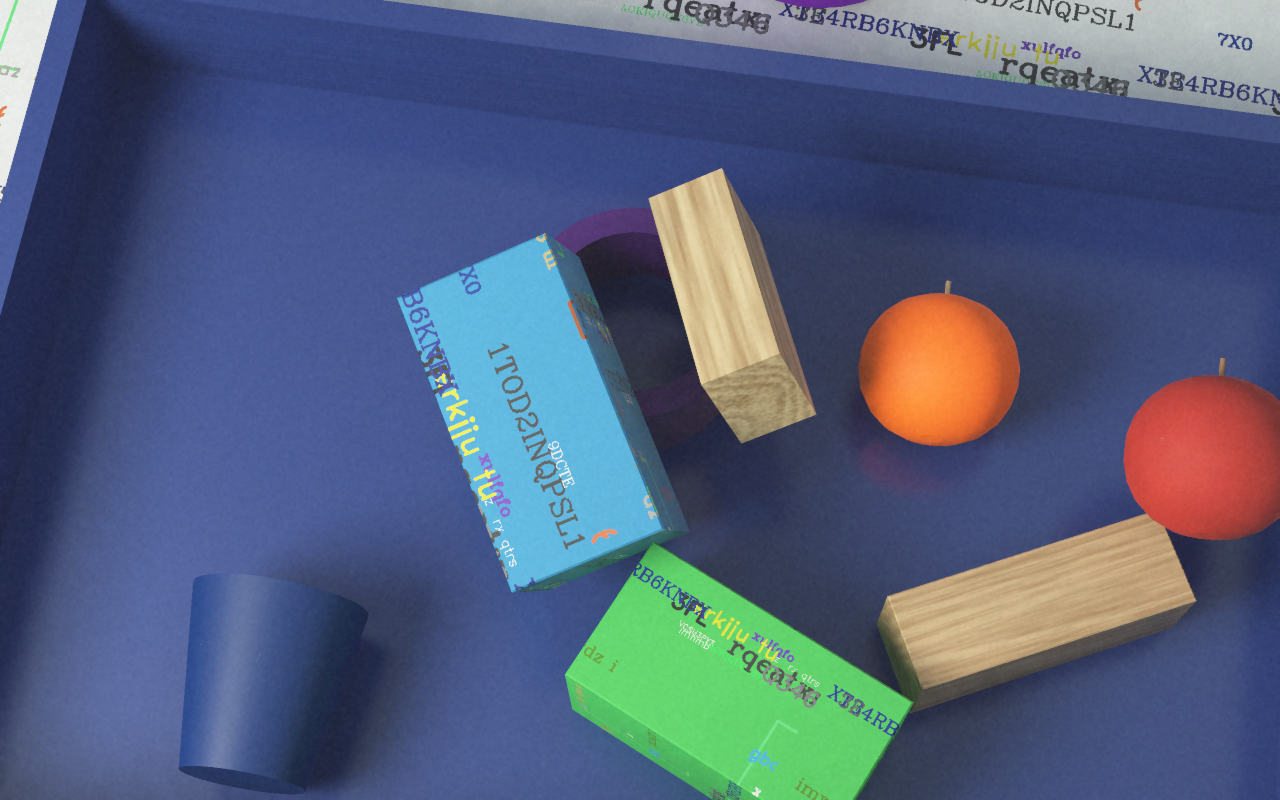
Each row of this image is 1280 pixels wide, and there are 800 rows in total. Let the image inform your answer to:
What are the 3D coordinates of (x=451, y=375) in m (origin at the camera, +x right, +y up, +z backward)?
(-0.076, 0.010, -0.856)

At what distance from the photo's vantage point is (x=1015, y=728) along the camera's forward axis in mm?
922

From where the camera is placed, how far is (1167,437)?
2.808ft

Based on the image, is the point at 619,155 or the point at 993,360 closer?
the point at 993,360

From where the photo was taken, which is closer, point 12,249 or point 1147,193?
point 12,249

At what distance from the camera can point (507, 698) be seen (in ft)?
3.047

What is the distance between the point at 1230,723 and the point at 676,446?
273mm

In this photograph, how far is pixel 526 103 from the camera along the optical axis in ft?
3.315

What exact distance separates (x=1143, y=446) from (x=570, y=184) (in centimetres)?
30.6

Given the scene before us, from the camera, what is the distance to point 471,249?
100.1 cm

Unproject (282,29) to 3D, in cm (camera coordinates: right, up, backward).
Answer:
(-16.5, 17.1, -97.8)

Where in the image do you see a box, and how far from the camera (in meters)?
(730, 691), 0.855 meters

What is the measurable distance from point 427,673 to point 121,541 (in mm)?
153

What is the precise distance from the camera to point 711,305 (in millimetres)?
867

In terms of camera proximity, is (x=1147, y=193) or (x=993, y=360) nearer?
(x=993, y=360)

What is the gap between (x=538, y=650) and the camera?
3.071 ft

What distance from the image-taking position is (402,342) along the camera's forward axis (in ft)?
3.234

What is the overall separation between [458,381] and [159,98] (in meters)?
0.276
